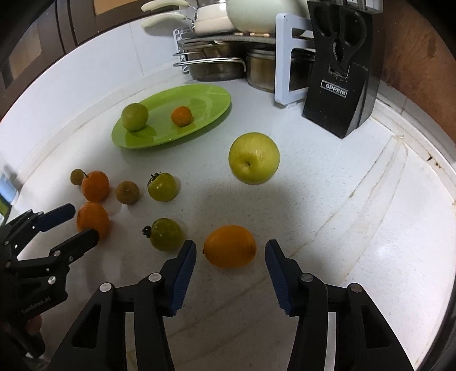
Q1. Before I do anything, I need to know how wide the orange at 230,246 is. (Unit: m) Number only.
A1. 0.037

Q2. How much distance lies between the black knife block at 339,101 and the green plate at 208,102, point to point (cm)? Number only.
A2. 22.1

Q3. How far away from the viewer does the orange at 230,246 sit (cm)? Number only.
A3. 11.6

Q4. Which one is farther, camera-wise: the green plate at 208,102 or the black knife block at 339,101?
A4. green plate

